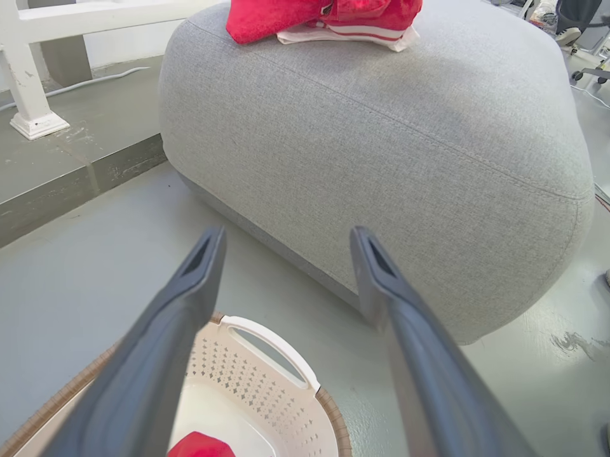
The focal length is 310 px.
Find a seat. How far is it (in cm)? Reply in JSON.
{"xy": [379, 159], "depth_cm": 30.3}
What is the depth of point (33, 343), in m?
0.39
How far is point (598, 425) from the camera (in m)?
0.45
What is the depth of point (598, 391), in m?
0.49
